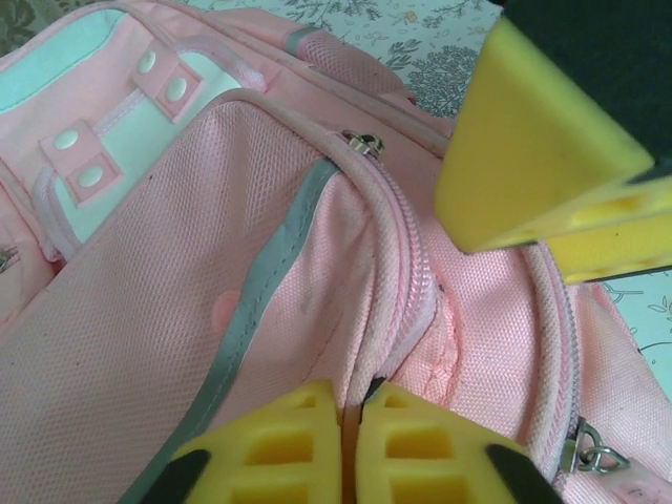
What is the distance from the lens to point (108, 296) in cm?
12.8

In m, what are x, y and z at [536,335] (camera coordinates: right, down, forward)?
(0.047, 0.020, 0.096)

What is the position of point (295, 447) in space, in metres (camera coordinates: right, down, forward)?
(-0.008, 0.034, 0.071)

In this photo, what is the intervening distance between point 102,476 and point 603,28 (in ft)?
0.51

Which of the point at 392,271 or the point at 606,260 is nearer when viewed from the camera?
the point at 392,271

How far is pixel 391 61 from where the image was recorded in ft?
1.17

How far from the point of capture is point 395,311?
0.09m

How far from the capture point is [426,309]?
0.311 feet

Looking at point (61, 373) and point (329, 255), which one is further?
point (61, 373)

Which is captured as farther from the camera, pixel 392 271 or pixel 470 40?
pixel 470 40

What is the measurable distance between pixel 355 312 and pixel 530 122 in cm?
4.8

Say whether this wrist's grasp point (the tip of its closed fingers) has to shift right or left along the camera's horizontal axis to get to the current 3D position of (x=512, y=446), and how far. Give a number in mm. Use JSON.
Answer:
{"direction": "right", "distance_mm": 25}

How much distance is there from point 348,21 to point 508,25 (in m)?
0.36

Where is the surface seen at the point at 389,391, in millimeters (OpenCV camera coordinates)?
(10, 28, 84)

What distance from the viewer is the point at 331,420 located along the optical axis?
0.07m

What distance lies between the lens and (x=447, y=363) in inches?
3.83

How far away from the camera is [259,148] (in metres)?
0.12

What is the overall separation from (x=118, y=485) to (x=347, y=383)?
0.09m

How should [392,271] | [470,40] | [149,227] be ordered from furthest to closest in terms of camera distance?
1. [470,40]
2. [149,227]
3. [392,271]

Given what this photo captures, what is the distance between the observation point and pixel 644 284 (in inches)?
10.25

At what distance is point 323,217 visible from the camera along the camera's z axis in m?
0.10

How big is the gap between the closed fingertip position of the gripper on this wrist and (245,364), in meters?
0.03

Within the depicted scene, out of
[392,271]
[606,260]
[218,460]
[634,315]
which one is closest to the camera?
[218,460]

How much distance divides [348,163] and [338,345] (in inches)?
1.79

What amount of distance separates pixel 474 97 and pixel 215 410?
0.326 ft

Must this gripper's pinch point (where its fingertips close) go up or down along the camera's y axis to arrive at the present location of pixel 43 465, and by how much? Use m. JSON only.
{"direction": "down", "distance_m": 0.028}

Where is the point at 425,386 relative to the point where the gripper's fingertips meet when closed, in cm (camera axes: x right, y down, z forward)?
(1.8, -0.3, 0.2)
